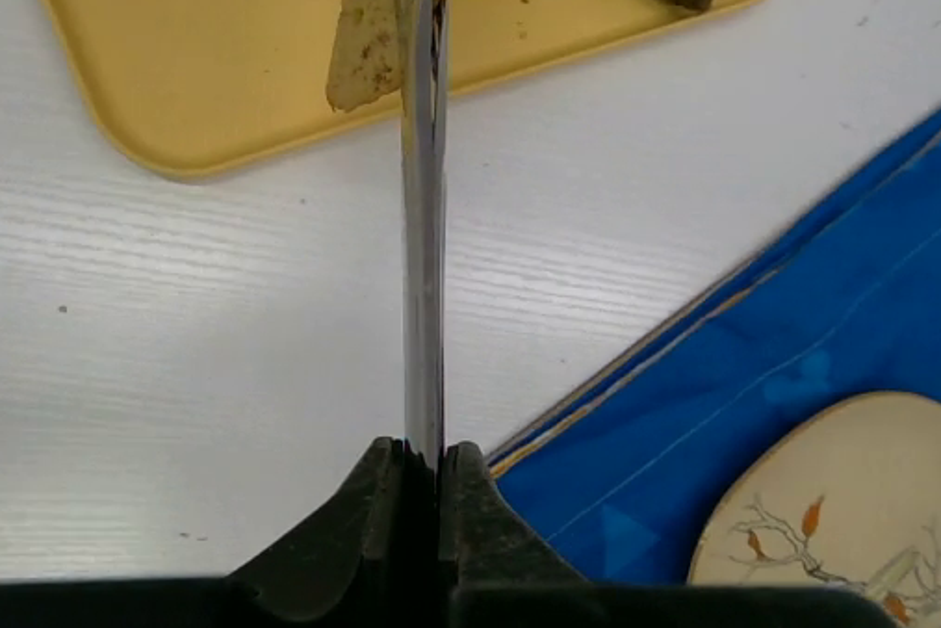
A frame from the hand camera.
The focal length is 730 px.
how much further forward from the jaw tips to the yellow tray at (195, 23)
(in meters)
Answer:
~0.189 m.
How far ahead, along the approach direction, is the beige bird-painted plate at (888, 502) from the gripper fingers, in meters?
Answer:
~0.094 m.
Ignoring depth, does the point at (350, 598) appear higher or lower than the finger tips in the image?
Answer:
Lower.
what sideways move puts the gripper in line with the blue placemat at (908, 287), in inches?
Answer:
Right: 9.1 in.
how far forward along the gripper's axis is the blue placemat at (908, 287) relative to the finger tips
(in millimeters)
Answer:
~177 mm.
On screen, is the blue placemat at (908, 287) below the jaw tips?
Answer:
No.
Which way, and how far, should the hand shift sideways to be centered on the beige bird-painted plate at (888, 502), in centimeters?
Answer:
Right: 22.1 cm.
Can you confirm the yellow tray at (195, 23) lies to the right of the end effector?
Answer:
No.
